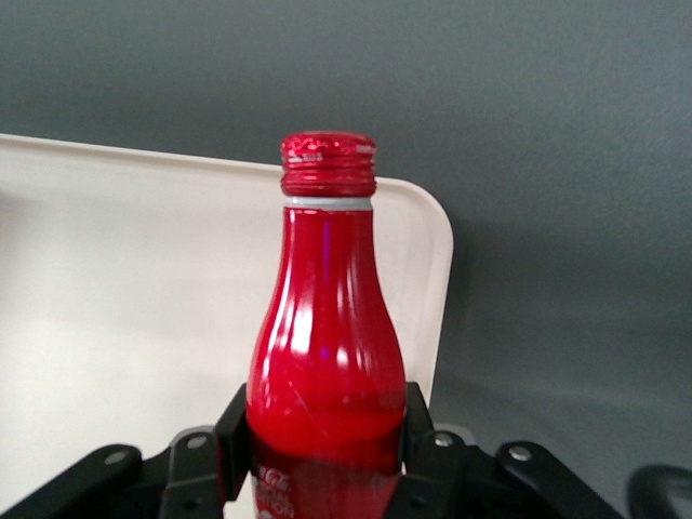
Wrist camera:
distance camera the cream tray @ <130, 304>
~25.5 centimetres
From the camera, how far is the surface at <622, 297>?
~21.8 centimetres
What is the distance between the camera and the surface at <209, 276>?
~24.8 centimetres
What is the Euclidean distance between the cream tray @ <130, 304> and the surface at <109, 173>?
~8.3 centimetres
